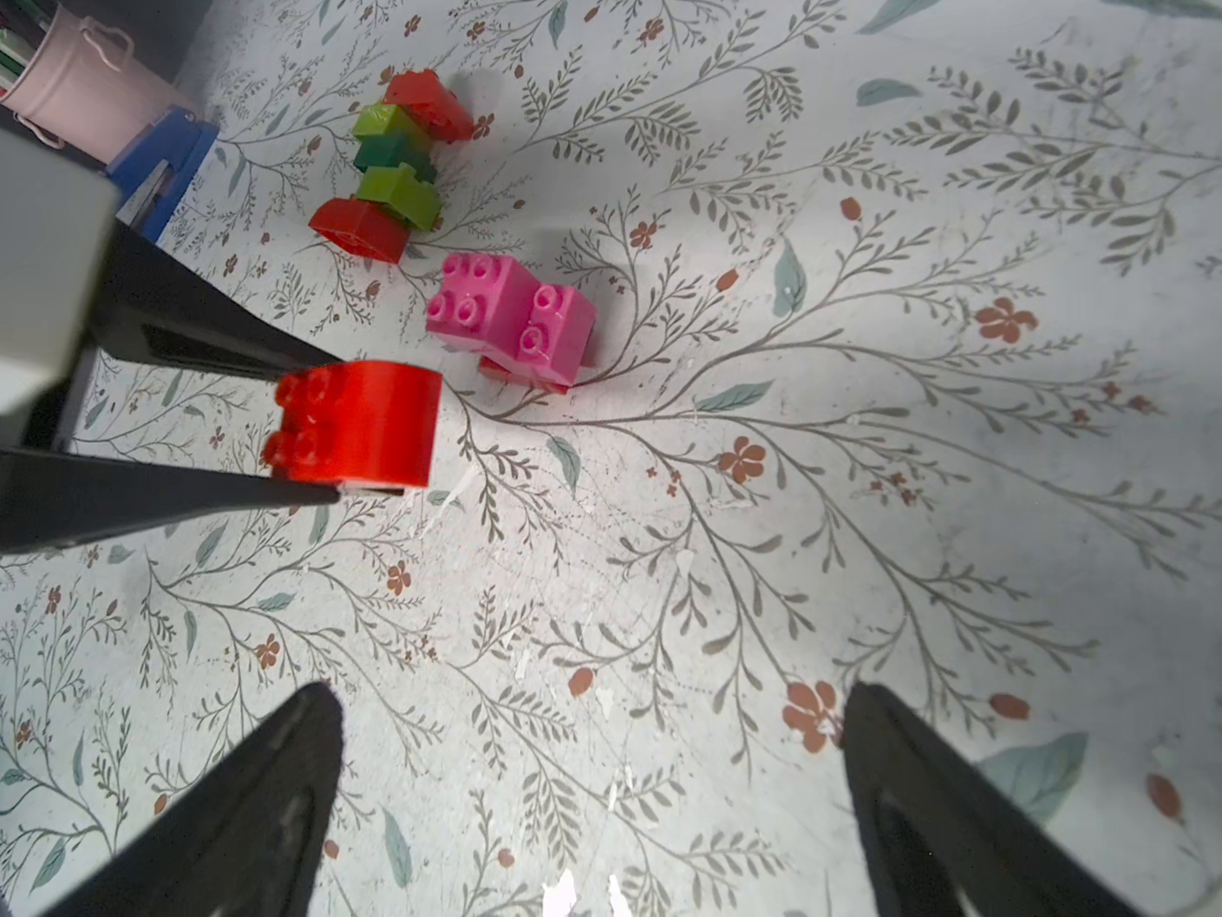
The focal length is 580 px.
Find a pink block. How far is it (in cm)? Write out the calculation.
Pixel: (564, 315)
Opposite edges: (540, 379), (570, 287)
Size in pixels = √((570 - 540)² + (379 - 287)²) = 97 px
Physical size ≈ 3.4 cm
Depth = focal length · physical size / size in pixels = 580 · 3.4 / 97 = 20.3 cm
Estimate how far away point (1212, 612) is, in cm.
14.2
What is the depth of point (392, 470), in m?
0.17
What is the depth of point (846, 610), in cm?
17.8
